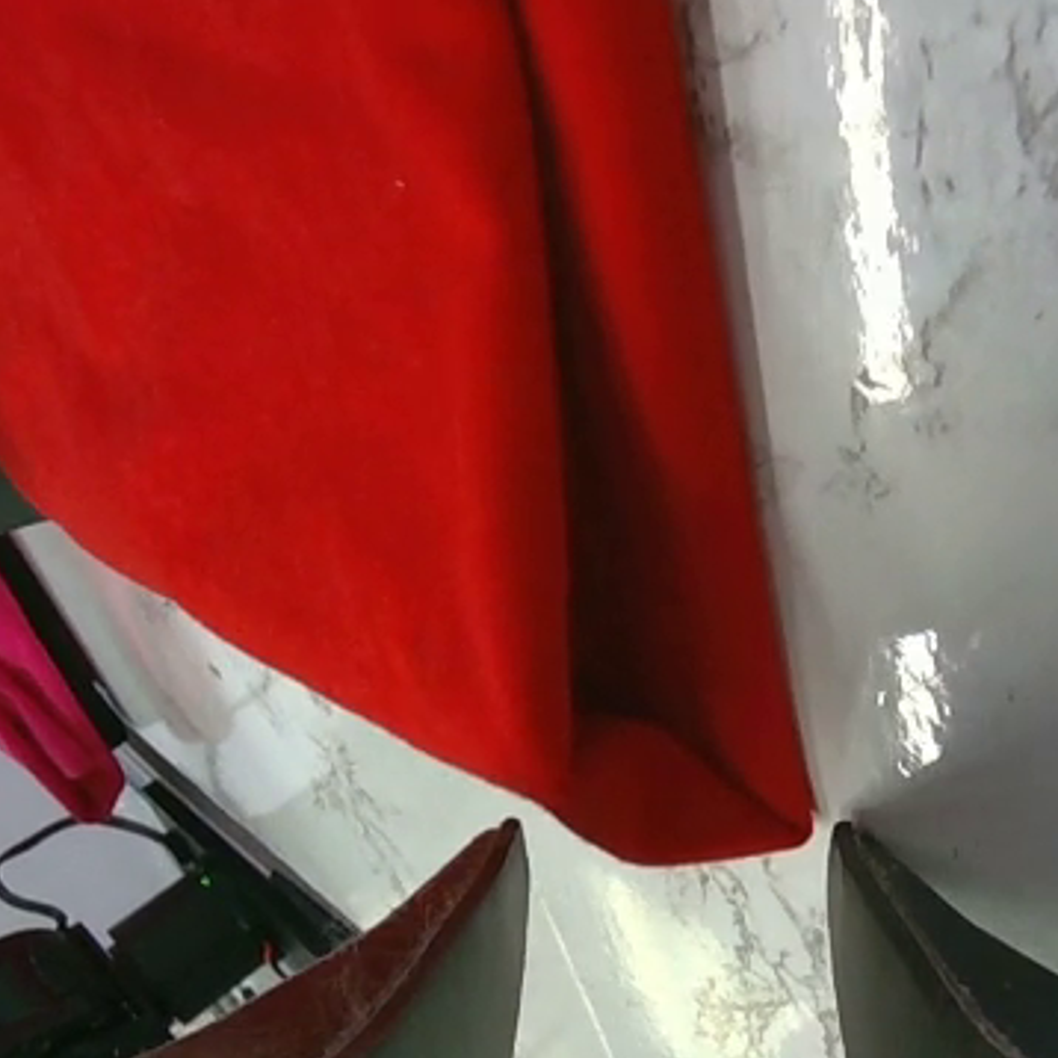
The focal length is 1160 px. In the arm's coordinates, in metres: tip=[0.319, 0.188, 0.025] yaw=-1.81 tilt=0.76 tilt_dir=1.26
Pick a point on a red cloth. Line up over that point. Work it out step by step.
Red cloth: pixel (314, 285)
Where the gripper would land: (677, 855)
Offset right in the image ≈ -0.058 m
Offset up in the image ≈ 0.058 m
Image right, in the arm's axes = (cos(yaw), sin(yaw)) = (cos(-1.81), sin(-1.81)) = (-0.237, -0.972)
Image up, in the arm's axes = (-sin(yaw), cos(yaw)) = (0.972, -0.237)
Move = offset right × image right + offset up × image up = -0.058 × (-0.237, -0.972) + 0.058 × (0.972, -0.237) = (0.070, 0.043) m
New position = tip + move = (0.319, 0.188) + (0.070, 0.043) = (0.389, 0.231) m
Length of the move = √(0.070² + 0.043²) = 0.082 m
Lined up to begin with (within 0.02 m)? 0.082 ≥ 0.02, so no
